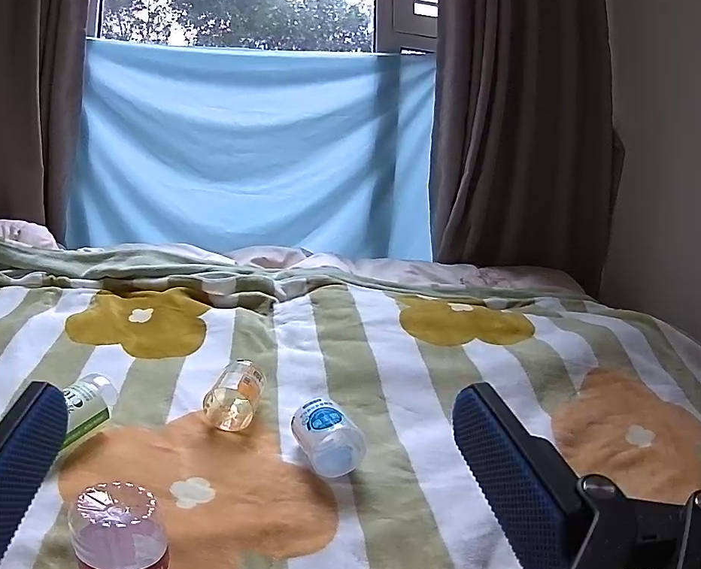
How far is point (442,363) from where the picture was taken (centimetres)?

65.0 cm

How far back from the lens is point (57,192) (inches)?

40.3 in

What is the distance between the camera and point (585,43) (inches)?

43.5 in

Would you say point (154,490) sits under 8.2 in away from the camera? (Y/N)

N

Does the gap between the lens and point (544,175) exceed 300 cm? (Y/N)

N

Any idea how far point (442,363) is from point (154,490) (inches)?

16.6 in

